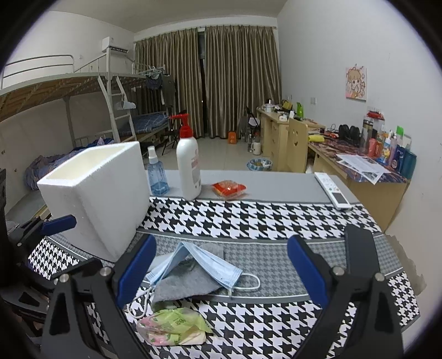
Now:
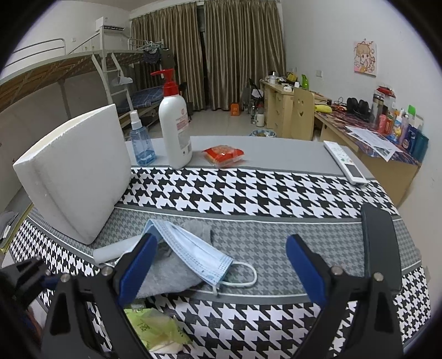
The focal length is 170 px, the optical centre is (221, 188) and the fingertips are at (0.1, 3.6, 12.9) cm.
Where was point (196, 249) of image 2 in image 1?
[215, 263]
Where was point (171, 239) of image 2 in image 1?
[197, 257]
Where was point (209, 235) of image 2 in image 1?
[222, 253]
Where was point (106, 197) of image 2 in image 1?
[131, 222]
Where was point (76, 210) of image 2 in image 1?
[108, 232]
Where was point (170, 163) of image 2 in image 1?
[183, 195]
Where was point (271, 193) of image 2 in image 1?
[269, 221]
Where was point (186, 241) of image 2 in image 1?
[207, 258]
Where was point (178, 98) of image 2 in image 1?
[192, 140]
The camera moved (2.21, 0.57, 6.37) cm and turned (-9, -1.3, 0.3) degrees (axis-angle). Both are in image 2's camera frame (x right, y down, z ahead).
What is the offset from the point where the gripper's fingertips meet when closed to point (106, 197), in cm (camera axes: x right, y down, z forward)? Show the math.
In image 1: (131, 222)
Lens distortion: too large to triangulate
Depth ~ 22.4 cm
Right of the camera ~ -18.3 cm
Down from the camera ~ 1.5 cm
Offset = (right, down, depth) - fingertips = (-18.3, 1.5, 22.4) - (0.1, 3.6, 12.9) = (-18.4, -2.1, 9.5) cm
Would the fingertips close on that exact spot? no
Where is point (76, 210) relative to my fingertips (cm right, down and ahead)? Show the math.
In image 1: (108, 232)
Lens distortion: too large to triangulate
Depth ~ 16.0 cm
Right of the camera ~ -19.0 cm
Down from the camera ~ 3.0 cm
Offset = (right, down, depth) - fingertips = (-19.0, 3.0, 16.0) - (0.1, 3.6, 12.9) = (-19.1, -0.6, 3.1) cm
Would the fingertips close on that exact spot? no
